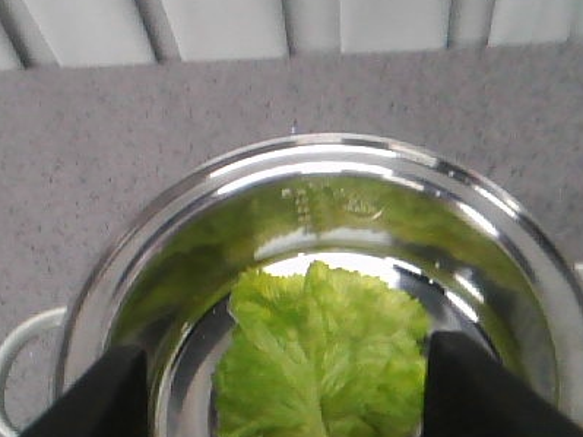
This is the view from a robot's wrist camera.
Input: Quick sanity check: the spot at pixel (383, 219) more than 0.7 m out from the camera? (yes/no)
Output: no
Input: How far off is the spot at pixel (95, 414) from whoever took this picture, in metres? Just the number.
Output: 0.091
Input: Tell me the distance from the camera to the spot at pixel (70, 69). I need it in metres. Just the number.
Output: 0.646
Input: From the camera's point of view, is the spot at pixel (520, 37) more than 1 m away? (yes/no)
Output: no
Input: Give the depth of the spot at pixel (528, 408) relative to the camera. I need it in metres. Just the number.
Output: 0.092
